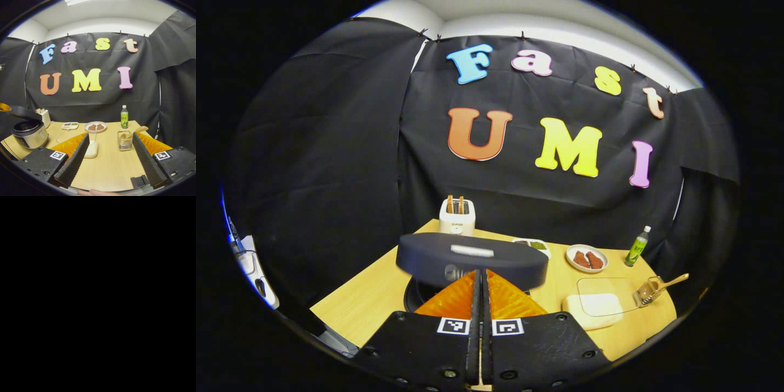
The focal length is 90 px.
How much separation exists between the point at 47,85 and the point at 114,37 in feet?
3.994

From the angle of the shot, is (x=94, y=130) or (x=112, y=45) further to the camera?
(x=112, y=45)

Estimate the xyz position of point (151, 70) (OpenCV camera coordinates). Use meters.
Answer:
(0.676, -0.420, 0.921)

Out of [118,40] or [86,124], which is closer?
[86,124]

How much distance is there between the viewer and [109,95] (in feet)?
3.287

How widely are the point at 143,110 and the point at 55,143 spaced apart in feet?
3.250

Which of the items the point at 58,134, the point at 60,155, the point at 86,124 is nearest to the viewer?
the point at 60,155

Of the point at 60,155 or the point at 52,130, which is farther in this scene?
the point at 52,130

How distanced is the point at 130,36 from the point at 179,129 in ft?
5.204

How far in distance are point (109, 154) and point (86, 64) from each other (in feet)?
3.539

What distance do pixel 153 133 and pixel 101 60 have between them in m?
1.331

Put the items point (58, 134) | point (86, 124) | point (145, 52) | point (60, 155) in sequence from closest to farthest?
point (60, 155), point (58, 134), point (86, 124), point (145, 52)

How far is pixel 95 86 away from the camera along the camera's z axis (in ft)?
3.378

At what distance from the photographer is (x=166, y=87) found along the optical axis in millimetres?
765

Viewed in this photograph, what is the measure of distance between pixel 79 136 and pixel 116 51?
1205 mm

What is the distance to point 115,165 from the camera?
263 mm

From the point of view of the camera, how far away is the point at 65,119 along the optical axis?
40.00 inches

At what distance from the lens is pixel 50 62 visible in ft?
3.247

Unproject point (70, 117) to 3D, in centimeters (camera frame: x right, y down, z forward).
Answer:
(-35.5, 27.8, 102.5)

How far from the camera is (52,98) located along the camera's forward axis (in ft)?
3.255

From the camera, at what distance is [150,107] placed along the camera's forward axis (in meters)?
0.927

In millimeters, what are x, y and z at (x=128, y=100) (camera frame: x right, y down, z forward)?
(354, 30, 981)

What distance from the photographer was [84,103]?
3.358 feet
